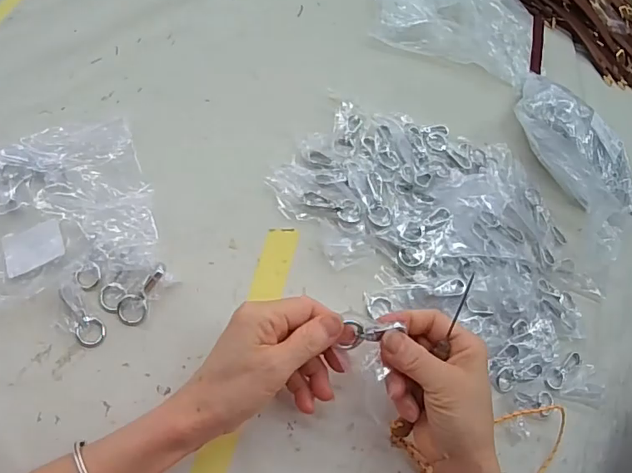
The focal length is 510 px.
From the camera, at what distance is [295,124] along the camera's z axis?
1.488ft

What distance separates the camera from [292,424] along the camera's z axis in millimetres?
343

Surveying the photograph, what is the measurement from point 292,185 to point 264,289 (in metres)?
0.09

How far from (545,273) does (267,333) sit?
0.29 metres

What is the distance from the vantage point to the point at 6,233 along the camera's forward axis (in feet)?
1.15

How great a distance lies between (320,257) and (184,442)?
18.6 centimetres

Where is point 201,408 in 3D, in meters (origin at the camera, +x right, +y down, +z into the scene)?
(-0.063, 0.097, 0.272)

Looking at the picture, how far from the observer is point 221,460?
32.1 centimetres

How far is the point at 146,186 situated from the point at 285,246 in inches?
4.57

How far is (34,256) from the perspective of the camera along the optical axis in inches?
13.38

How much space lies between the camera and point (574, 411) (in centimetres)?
41.1

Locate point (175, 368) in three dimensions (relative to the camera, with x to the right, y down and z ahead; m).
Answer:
(-0.097, 0.092, 0.340)

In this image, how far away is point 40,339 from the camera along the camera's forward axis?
12.56 inches

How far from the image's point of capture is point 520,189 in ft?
1.56

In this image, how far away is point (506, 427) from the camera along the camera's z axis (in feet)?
1.25

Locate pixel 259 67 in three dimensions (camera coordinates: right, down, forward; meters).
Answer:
(-0.049, -0.164, 0.476)
